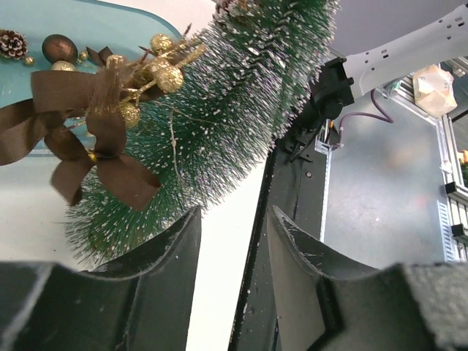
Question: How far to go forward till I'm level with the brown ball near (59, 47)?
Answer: 13.5 in

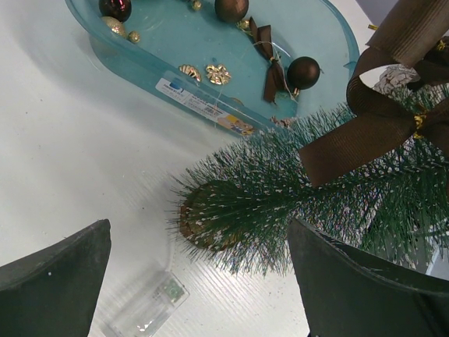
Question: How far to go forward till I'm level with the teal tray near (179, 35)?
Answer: 13.3 in

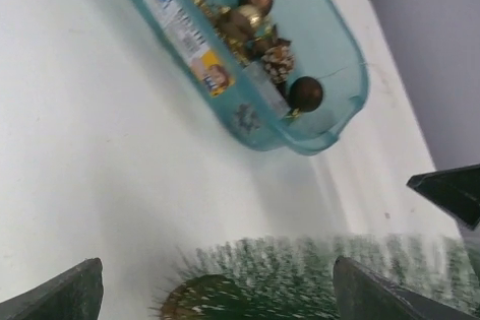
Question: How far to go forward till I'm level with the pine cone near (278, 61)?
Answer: 15.4 in

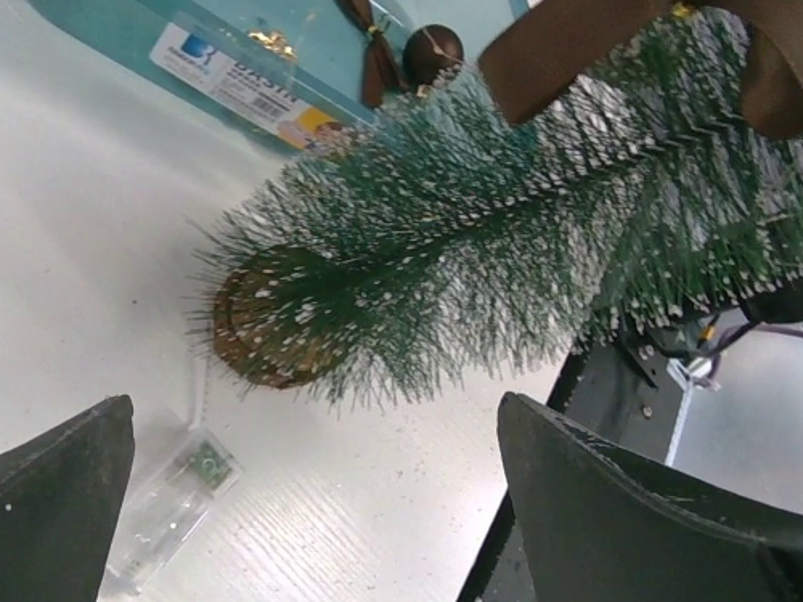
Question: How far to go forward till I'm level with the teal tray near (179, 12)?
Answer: 8.9 in

